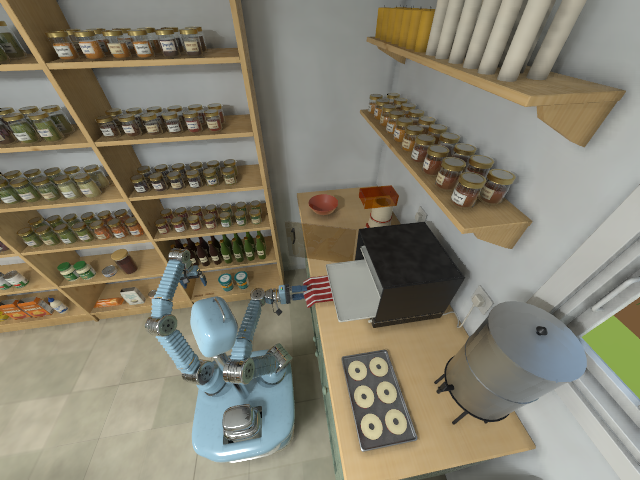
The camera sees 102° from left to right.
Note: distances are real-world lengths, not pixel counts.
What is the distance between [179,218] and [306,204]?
845 millimetres

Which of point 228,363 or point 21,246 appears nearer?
point 228,363

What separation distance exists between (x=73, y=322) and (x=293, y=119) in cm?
243.2

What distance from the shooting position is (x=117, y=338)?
2.045 meters

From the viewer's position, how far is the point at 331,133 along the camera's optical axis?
1694 millimetres

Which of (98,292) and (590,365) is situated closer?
(590,365)

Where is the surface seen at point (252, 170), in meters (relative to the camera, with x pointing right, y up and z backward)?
(-0.444, 0.457, -1.690)

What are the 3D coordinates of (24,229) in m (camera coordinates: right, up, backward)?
(-1.810, 0.064, -1.576)

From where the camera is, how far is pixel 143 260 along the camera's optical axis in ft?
6.582

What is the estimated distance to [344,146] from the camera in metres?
1.769

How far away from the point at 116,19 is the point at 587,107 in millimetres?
1786

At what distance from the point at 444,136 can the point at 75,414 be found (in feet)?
8.732

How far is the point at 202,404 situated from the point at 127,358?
1.004 meters

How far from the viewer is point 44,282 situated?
185.5 centimetres

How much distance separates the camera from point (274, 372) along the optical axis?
131.6 cm

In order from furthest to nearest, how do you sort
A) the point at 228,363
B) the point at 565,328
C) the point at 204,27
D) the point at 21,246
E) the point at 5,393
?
1. the point at 5,393
2. the point at 21,246
3. the point at 204,27
4. the point at 228,363
5. the point at 565,328

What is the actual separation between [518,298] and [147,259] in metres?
2.318

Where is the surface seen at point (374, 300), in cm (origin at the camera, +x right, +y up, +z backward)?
(24.2, -26.8, -114.1)

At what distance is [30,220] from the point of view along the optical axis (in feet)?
5.380

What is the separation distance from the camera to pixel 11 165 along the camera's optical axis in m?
1.523

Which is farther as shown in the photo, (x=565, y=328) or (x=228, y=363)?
(x=228, y=363)

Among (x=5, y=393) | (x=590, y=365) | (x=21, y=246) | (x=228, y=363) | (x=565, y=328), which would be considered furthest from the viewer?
(x=5, y=393)

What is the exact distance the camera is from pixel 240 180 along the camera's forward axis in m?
1.598
